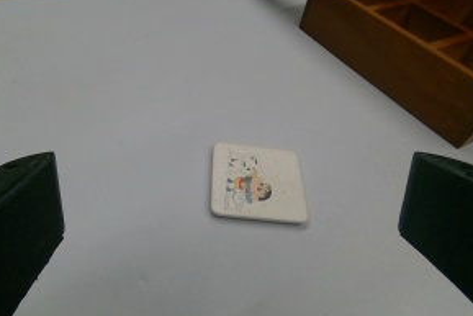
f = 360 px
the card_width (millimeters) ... 55
